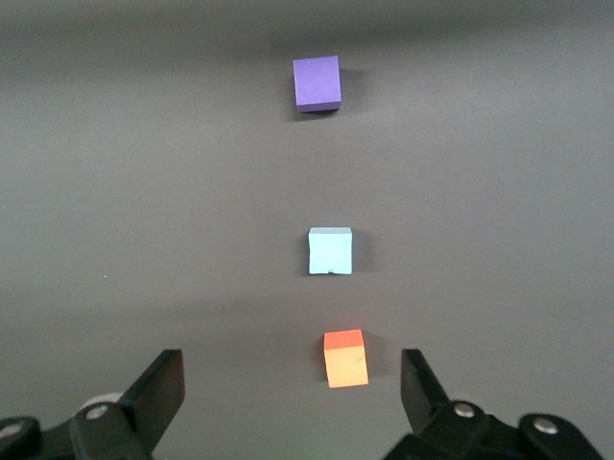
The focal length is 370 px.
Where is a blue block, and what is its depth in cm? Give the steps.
Location: (330, 251)
Edge pixels: (309, 251), (352, 251)
Size in the image = 352 - 309 = 43 px
Physical size ≈ 6.2 cm
Depth = focal length · physical size / size in the image = 370 · 6.2 / 43 = 53.3 cm
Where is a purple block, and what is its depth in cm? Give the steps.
Location: (317, 83)
Edge pixels: (315, 58), (319, 111)
Size in the image = √((319 - 315)² + (111 - 58)²) = 53 px
Physical size ≈ 7.1 cm
Depth = focal length · physical size / size in the image = 370 · 7.1 / 53 = 49.6 cm
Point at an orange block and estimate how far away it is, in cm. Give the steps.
Location: (345, 358)
Edge pixels: (342, 330), (348, 386)
Size in the image = √((348 - 342)² + (386 - 330)²) = 56 px
Physical size ≈ 8.5 cm
Depth = focal length · physical size / size in the image = 370 · 8.5 / 56 = 56.2 cm
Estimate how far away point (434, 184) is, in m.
0.56
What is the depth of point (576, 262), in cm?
57.0
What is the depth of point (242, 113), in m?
0.56
